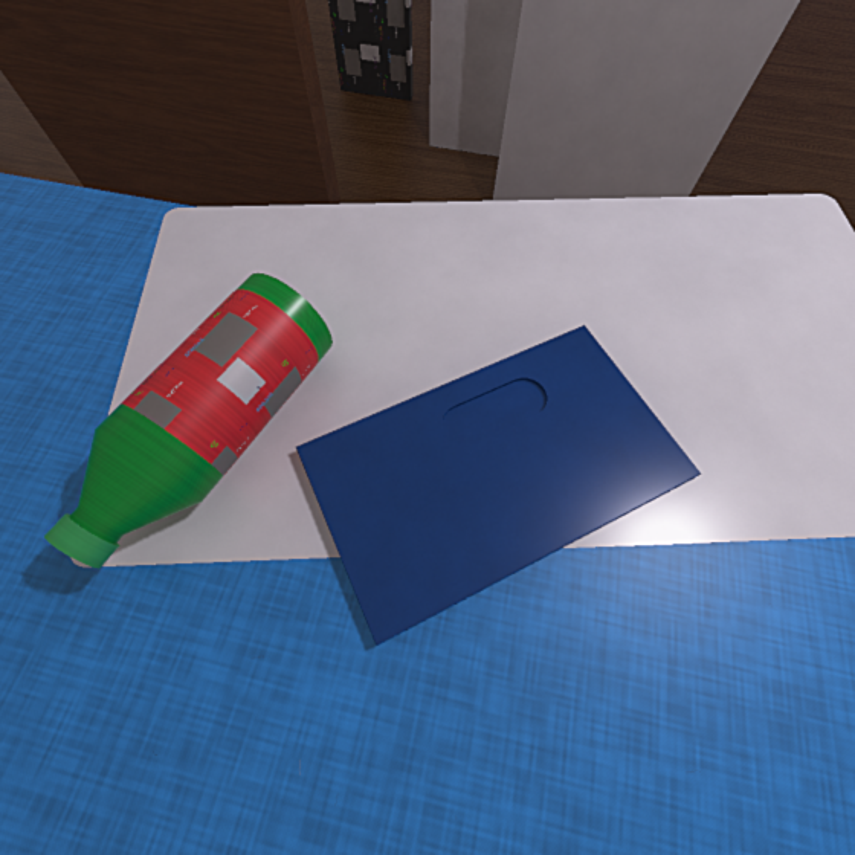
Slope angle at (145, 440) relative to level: 18°
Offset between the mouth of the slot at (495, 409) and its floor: 0.3 cm
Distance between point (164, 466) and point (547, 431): 21.6 cm
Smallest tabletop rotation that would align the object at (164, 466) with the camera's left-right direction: 59°
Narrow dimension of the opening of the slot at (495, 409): 2.8 cm
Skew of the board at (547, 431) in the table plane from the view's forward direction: 63°
